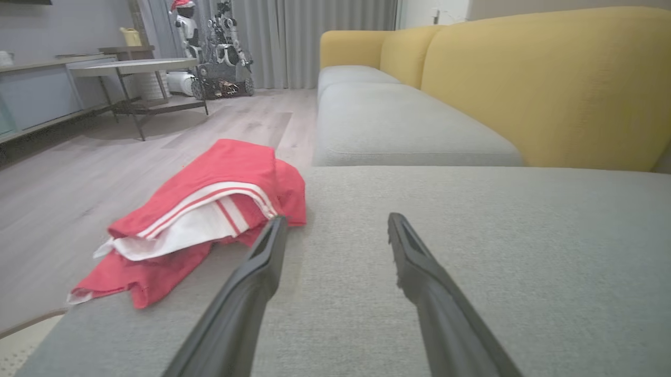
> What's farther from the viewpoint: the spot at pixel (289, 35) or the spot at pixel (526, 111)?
the spot at pixel (289, 35)
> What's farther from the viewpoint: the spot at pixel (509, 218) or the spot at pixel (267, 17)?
the spot at pixel (267, 17)
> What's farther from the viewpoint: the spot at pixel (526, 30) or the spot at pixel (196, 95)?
the spot at pixel (196, 95)
